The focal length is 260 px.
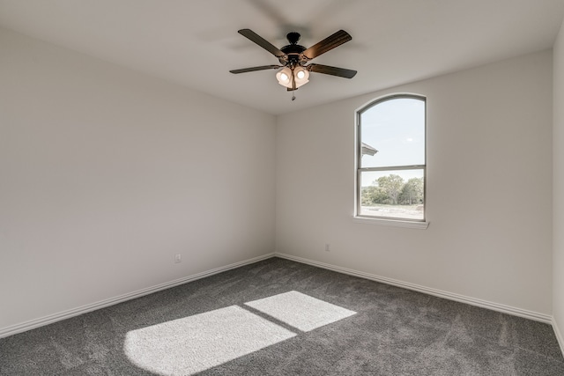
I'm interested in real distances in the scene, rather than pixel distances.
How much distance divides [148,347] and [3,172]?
6.39ft

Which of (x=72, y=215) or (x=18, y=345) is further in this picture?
(x=72, y=215)

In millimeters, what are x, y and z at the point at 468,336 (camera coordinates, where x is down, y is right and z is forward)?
(1291, 1616, 2236)

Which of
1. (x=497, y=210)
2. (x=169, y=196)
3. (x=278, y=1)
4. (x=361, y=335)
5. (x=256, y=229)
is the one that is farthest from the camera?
(x=256, y=229)

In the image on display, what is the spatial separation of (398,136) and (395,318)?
89.9 inches

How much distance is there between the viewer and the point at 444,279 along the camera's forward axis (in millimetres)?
3045

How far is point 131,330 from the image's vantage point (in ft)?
7.61

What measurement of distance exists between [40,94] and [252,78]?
2.10 m

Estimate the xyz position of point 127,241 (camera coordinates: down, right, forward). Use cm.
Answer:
(62, -177, 296)

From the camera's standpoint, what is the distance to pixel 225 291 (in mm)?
3209

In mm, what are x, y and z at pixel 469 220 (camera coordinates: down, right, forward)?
(365, 2099, 2891)

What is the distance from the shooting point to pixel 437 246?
10.2 feet

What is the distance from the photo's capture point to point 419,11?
1.98 m

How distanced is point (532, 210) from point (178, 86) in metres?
4.24

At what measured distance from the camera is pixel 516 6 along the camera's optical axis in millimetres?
1914

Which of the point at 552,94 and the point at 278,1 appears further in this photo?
the point at 552,94

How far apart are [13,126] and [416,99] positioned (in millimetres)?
4319

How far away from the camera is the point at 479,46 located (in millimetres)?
2441

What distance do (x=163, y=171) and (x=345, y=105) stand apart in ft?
9.02

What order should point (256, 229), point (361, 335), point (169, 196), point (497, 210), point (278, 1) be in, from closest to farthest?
point (278, 1)
point (361, 335)
point (497, 210)
point (169, 196)
point (256, 229)

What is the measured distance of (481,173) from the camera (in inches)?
111

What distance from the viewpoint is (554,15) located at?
79.5 inches

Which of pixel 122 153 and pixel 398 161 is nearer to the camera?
pixel 122 153
